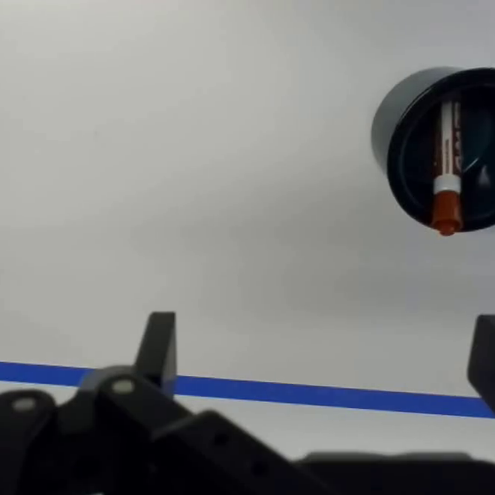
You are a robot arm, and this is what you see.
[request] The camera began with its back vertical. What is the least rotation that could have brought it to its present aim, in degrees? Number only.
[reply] 67
